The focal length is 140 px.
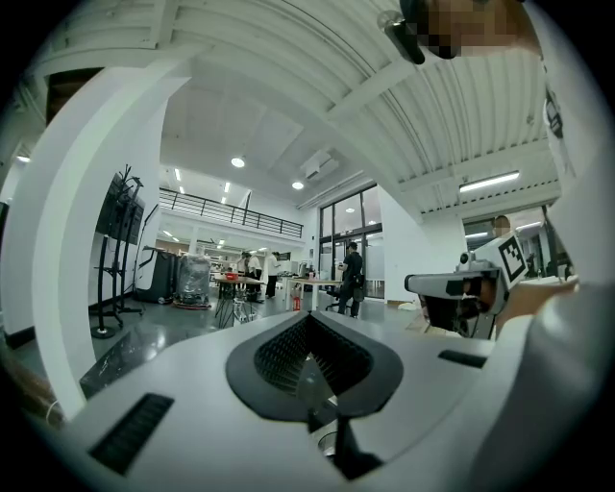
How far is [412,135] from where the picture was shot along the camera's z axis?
143.3 centimetres

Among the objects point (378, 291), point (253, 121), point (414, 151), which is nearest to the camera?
point (414, 151)

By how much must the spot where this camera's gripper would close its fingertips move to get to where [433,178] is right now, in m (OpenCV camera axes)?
(2.135, -1.140, 1.777)

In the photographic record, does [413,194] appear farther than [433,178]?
Yes

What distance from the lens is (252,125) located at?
231.0cm

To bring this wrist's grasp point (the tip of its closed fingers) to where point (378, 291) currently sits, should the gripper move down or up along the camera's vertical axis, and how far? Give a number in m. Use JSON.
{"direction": "down", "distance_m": 1.469}

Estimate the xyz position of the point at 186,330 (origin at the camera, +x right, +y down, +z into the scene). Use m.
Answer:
(-1.119, 0.817, 0.983)

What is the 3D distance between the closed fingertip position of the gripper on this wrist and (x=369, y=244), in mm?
4795

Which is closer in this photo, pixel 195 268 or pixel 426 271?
pixel 195 268

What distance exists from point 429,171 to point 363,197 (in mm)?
2608

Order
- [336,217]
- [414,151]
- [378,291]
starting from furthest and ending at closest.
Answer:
[336,217]
[378,291]
[414,151]

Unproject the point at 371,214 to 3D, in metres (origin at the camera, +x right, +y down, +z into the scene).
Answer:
(2.014, -0.865, 4.343)

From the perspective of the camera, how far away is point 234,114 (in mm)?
2027

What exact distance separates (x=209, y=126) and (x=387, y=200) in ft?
17.019

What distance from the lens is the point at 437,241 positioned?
122.15 inches

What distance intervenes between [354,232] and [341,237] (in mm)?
453

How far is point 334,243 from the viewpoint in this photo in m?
4.873

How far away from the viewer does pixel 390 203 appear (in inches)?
163.79

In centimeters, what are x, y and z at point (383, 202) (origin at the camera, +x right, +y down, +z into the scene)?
(247.4, -129.5, 432.2)

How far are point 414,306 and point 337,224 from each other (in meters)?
3.456

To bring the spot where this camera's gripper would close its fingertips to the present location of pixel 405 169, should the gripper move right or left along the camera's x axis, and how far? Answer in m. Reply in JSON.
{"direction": "right", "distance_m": 1.496}

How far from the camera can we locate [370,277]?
430.1 cm

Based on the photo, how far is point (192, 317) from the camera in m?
1.230

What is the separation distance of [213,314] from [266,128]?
130.46 inches

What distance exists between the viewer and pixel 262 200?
5.031m

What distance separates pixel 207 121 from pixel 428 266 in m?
6.214

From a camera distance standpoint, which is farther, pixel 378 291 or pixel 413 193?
pixel 378 291
